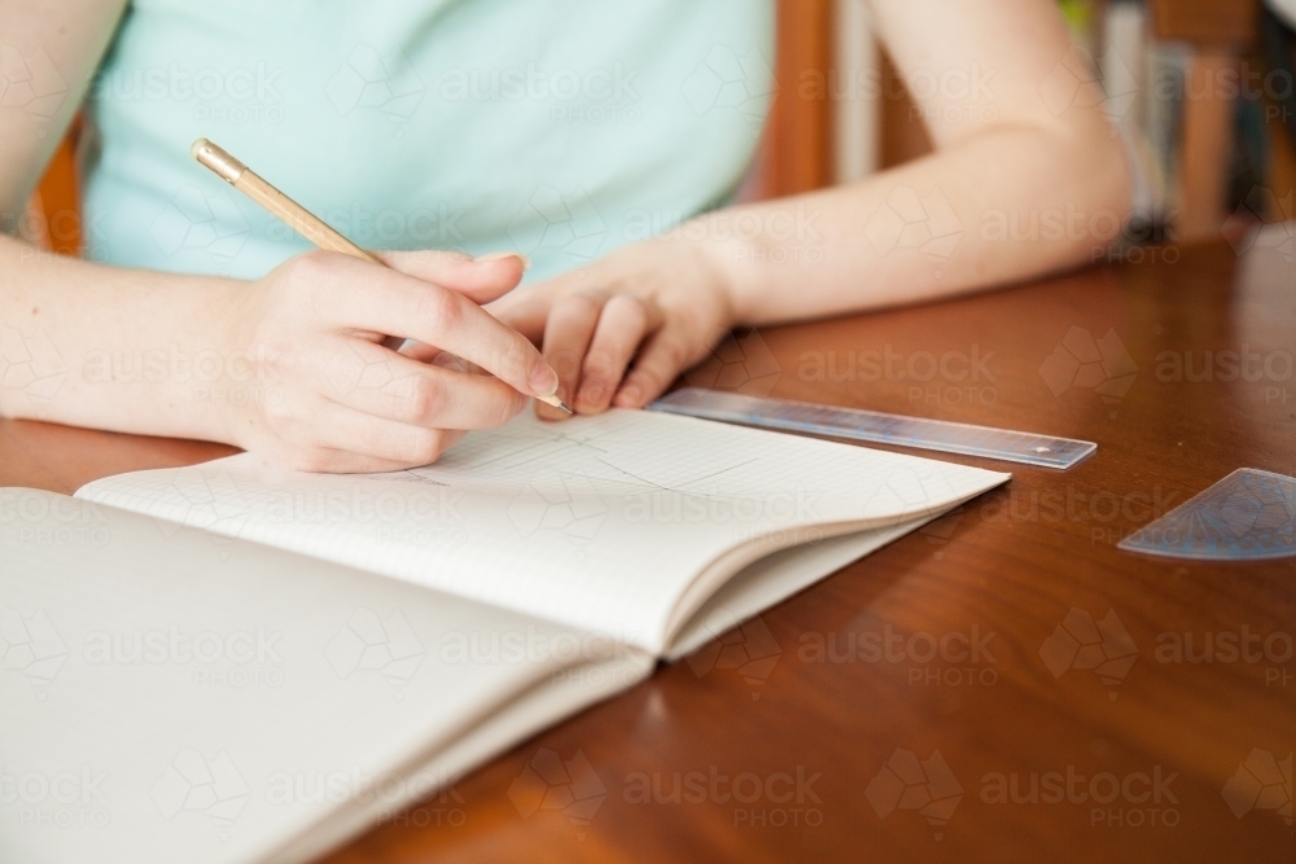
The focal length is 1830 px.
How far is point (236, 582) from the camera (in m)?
0.430
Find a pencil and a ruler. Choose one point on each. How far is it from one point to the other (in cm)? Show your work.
Pencil: at (296, 219), depth: about 52.4 cm
Ruler: at (878, 426), depth: about 53.6 cm
Gap in the image plane: about 17.8 cm
Depth gap = 53.6 - 52.4 = 1.2 cm
Total distance = sqrt(gap in the image plane^2 + depth gap^2) = sqrt(17.8^2 + 1.2^2) = 17.8 cm
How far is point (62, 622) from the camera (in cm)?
42.2
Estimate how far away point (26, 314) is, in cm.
57.8
